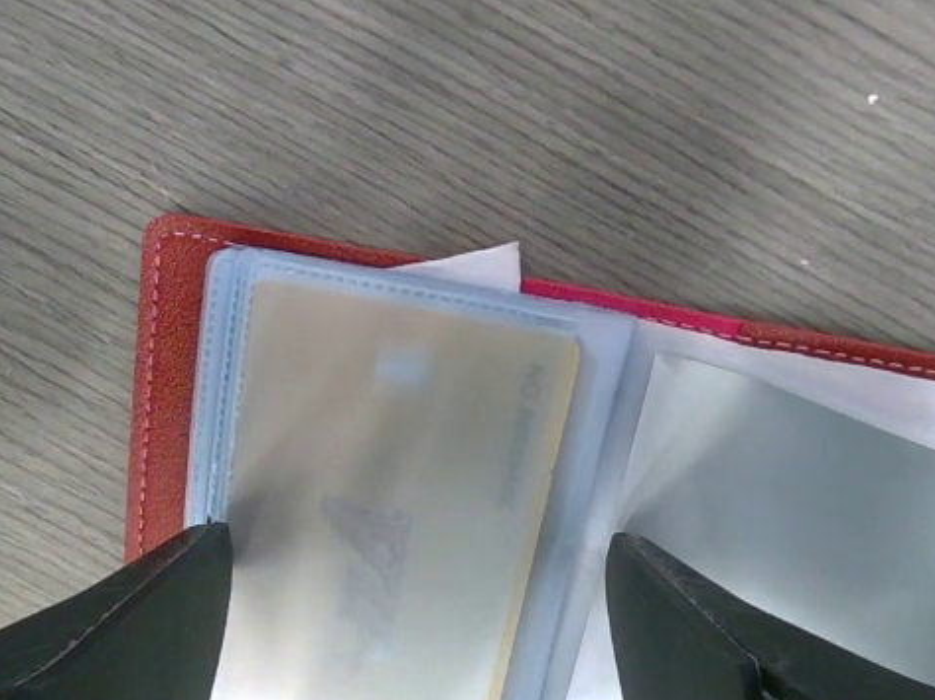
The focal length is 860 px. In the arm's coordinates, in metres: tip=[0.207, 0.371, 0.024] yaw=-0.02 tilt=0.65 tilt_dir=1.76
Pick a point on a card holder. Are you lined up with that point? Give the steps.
Card holder: pixel (164, 375)
Where the gripper would land if lowered straight down: (409, 553)
Offset right in the picture ≈ -0.048 m
Offset up in the picture ≈ 0.028 m
Picture right, in the arm's axes = (cos(yaw), sin(yaw)) = (cos(-0.02), sin(-0.02)) = (1.000, -0.020)
Picture up, in the arm's axes = (-sin(yaw), cos(yaw)) = (0.020, 1.000)
Move = offset right * picture right + offset up * picture up = -0.048 * (1.000, -0.020) + 0.028 * (0.020, 1.000) = (-0.047, 0.029) m
Goal = tip + move = (0.207, 0.371) + (-0.047, 0.029) = (0.160, 0.400) m
Distance to move = sqrt((-0.047)^2 + 0.029^2) = 0.055 m
Lined up (within 0.02 m)? 0.055 >= 0.02, so no
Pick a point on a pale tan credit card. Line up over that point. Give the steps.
Pale tan credit card: pixel (395, 493)
Where the gripper would land if lowered straight down: (409, 553)
Offset right in the picture ≈ -0.002 m
Offset up in the picture ≈ 0.011 m
Picture right, in the arm's axes = (cos(yaw), sin(yaw)) = (cos(-0.02), sin(-0.02)) = (1.000, -0.020)
Picture up, in the arm's axes = (-sin(yaw), cos(yaw)) = (0.020, 1.000)
Move = offset right * picture right + offset up * picture up = -0.002 * (1.000, -0.020) + 0.011 * (0.020, 1.000) = (-0.002, 0.011) m
Goal = tip + move = (0.207, 0.371) + (-0.002, 0.011) = (0.205, 0.382) m
Distance to move = sqrt((-0.002)^2 + 0.011^2) = 0.011 m
Lined up to begin with (within 0.02 m)? 0.011 < 0.02, so yes
